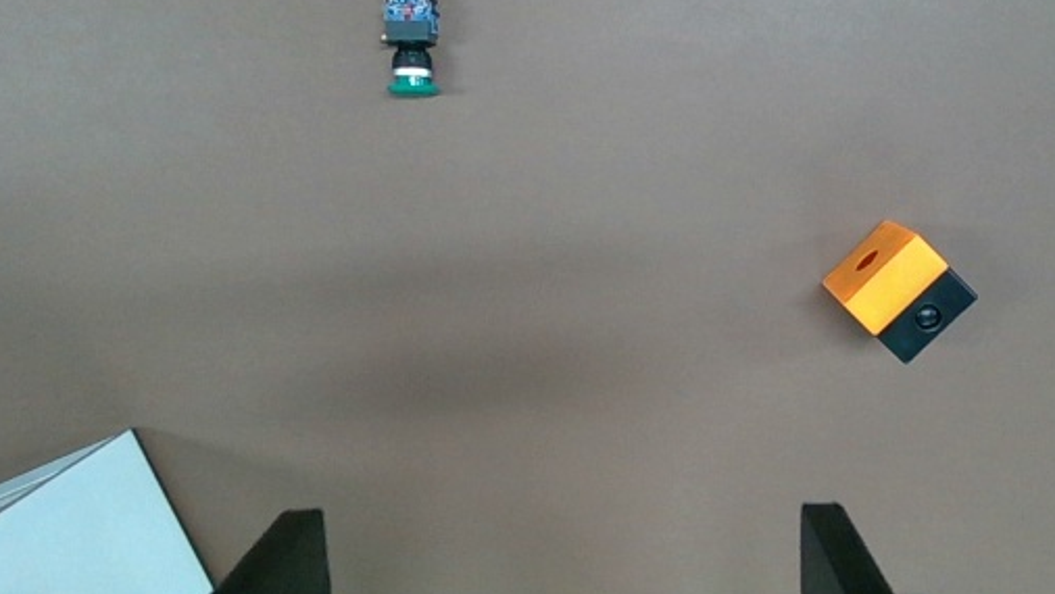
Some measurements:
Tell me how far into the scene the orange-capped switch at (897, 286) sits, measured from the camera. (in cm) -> 56.7cm
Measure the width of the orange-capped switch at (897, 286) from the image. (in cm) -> 8.8cm
